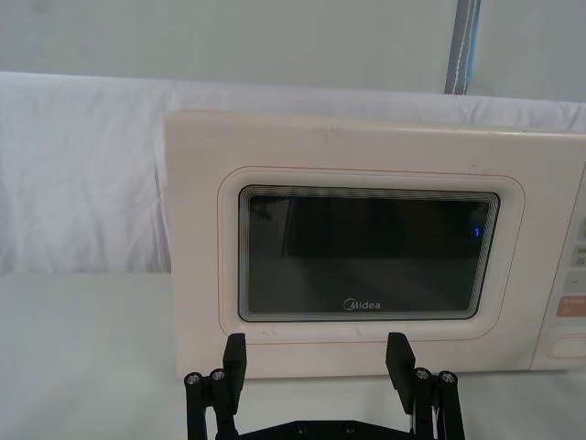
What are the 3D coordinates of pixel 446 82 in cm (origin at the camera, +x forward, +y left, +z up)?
(86.6, -36.2, 33.4)

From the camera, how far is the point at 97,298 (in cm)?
50.9

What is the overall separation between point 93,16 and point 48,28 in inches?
3.67

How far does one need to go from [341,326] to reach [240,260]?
114 mm

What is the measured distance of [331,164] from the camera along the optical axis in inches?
11.22

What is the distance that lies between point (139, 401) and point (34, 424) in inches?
3.25

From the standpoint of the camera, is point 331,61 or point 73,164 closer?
point 73,164

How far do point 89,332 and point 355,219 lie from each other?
0.349 m

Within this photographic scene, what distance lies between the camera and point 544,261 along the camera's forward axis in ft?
1.095

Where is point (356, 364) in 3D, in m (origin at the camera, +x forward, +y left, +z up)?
(0.347, -0.059, -0.137)

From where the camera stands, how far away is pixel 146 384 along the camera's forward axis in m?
0.354

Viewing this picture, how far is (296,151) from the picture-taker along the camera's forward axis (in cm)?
27.8

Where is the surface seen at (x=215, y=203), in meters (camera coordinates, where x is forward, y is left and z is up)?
(0.285, 0.063, 0.014)

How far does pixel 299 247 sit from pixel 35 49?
782 millimetres

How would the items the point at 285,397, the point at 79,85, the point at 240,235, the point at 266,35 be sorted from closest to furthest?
the point at 240,235 → the point at 285,397 → the point at 79,85 → the point at 266,35

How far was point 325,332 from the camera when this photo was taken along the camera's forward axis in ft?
1.098

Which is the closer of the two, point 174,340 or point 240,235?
point 240,235

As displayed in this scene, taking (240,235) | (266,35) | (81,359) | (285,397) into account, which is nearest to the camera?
(240,235)

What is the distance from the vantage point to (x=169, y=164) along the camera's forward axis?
10.69 inches

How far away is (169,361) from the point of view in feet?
1.268

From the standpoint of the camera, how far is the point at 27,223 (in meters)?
0.618

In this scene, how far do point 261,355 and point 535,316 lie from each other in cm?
26.7

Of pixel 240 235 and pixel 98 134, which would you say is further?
pixel 98 134
